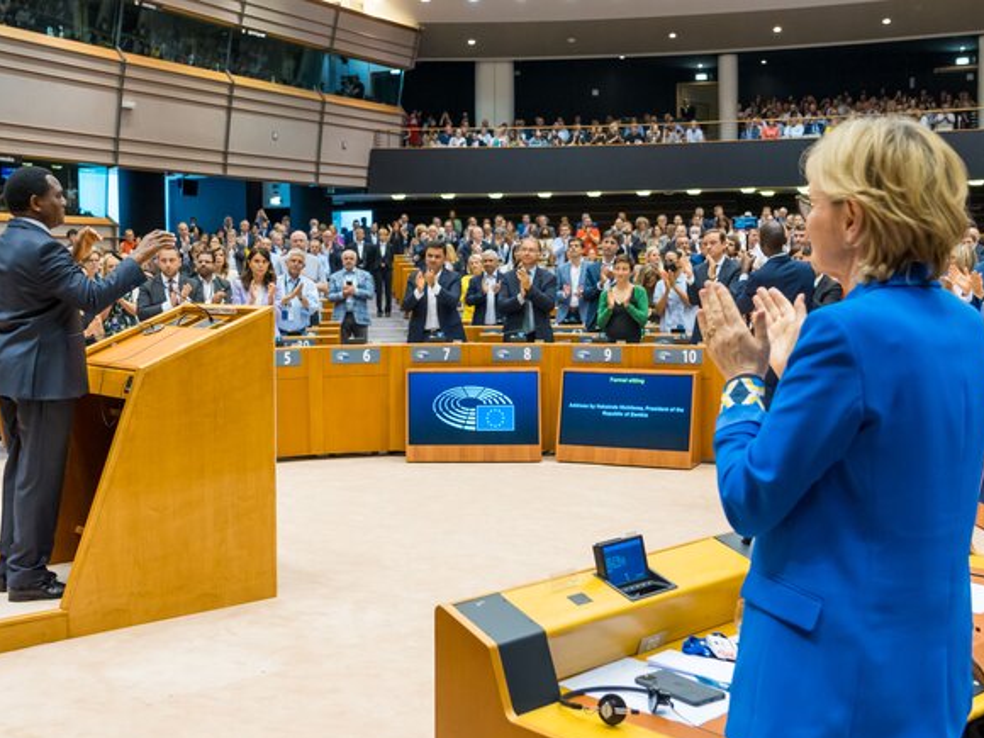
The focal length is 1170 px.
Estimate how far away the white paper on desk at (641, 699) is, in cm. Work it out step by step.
Opposite edges: (565, 679), (721, 716)
True size ≈ 32.3 cm
Apparent size = √((721 − 565)² + (716 − 679)²) = 160 px
Distance = focal length × true size / apparent size = 1170 × 32.3 / 160 = 236.2 cm
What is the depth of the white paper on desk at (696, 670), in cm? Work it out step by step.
Opposite edges: (649, 657), (732, 683)
True size ≈ 18.6 cm
Apparent size = √((732 − 649)² + (683 − 657)²) = 87 px
Distance = focal length × true size / apparent size = 1170 × 18.6 / 87 = 250.1 cm
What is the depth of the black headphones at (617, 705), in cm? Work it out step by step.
Opposite edges: (559, 701), (671, 701)
True size ≈ 21.1 cm
Apparent size = 671 − 559 = 112 px
Distance = focal length × true size / apparent size = 1170 × 21.1 / 112 = 220.4 cm
